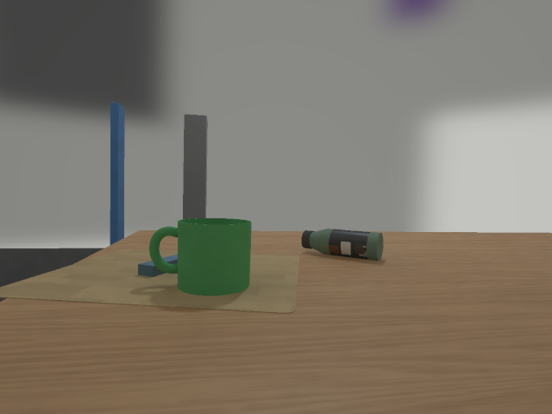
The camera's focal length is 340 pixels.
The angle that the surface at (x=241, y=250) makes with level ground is 89 deg.
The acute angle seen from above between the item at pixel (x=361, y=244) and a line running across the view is 30 deg.
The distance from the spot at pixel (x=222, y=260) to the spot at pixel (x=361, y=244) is 25.5 centimetres.
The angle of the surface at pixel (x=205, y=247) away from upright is 0 deg.
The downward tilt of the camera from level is 3 deg.
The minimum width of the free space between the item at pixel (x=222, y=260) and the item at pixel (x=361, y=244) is 18.9 centimetres.
